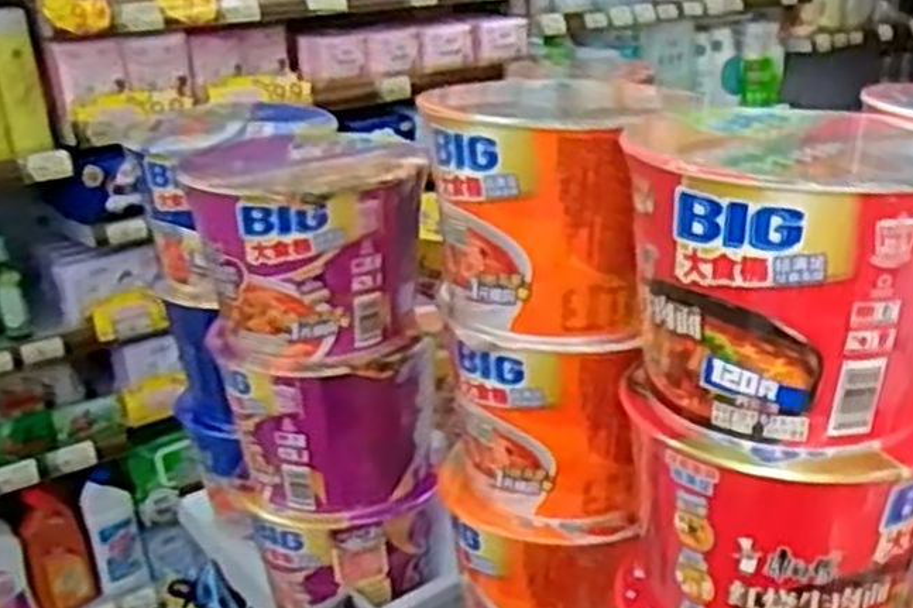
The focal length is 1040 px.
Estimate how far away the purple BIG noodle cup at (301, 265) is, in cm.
63.1
